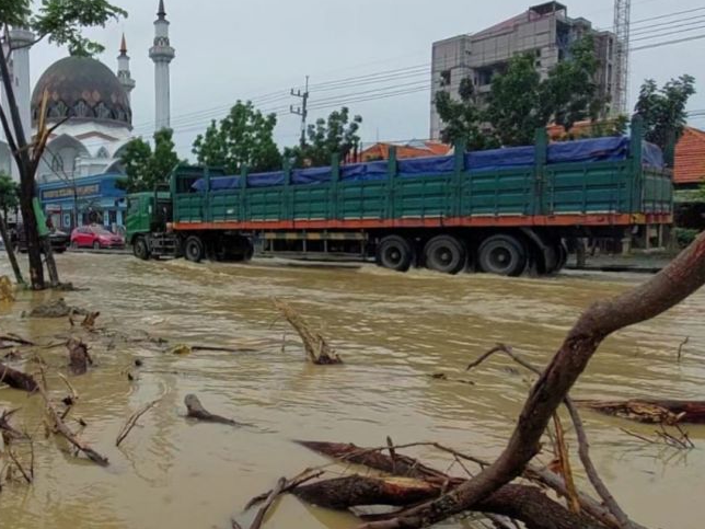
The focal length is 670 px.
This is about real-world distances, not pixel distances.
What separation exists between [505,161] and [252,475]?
12.6m

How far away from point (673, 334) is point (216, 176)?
1544 cm

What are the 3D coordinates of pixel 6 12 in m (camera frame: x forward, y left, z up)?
(9.98, 5.45, 3.96)

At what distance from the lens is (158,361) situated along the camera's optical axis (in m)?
5.65

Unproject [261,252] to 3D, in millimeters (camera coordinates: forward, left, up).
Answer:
(20416, 2836, 376)

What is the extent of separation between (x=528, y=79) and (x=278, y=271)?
398 inches

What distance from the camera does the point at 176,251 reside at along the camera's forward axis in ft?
71.5

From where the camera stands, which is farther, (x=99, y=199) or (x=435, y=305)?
(x=99, y=199)

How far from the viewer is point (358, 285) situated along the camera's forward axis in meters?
13.4

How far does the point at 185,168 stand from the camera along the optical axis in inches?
847

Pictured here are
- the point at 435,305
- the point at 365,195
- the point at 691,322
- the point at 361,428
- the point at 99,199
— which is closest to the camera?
the point at 361,428

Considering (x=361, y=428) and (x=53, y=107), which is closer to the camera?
(x=361, y=428)

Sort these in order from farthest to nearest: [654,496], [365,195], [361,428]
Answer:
[365,195] → [361,428] → [654,496]

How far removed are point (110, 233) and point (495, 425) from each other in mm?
29352

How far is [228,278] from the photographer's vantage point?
15.0 meters

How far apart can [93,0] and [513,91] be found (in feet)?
46.8

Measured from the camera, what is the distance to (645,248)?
13.9 metres

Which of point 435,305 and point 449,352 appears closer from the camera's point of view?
point 449,352

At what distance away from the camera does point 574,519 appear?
2178mm

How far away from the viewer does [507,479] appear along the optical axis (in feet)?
6.41

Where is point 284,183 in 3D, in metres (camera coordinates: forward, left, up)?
(18.37, 1.91, 2.26)

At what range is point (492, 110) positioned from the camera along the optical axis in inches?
864

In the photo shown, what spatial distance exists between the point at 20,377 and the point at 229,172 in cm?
2386
